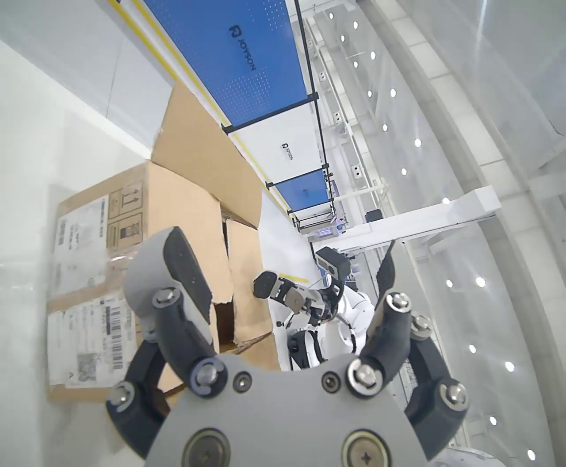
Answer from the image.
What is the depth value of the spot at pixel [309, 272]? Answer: approximately 5712 mm
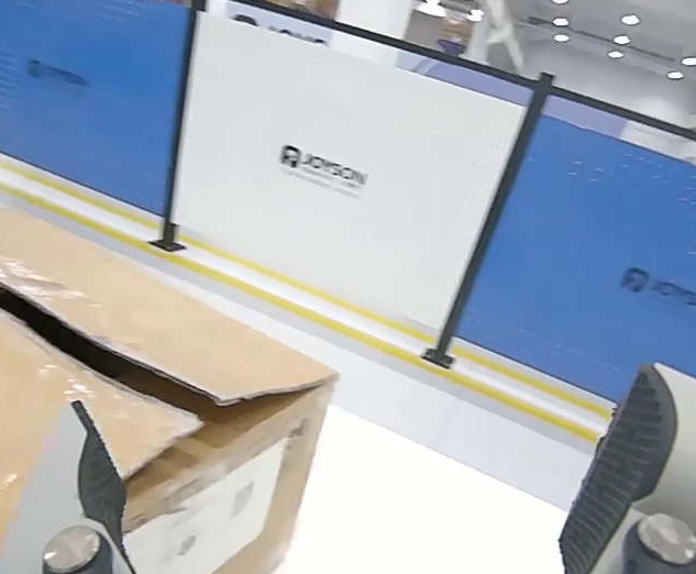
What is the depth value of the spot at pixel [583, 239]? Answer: approximately 2032 mm
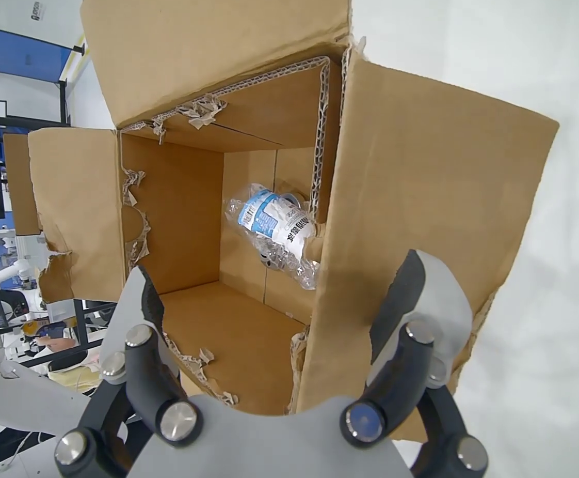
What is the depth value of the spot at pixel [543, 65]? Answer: approximately 166 mm
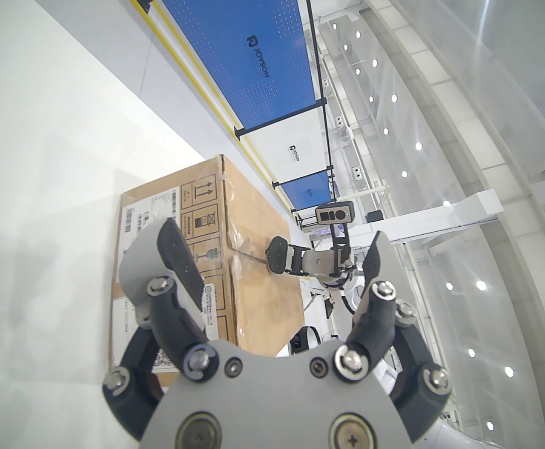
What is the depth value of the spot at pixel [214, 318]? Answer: approximately 187 mm
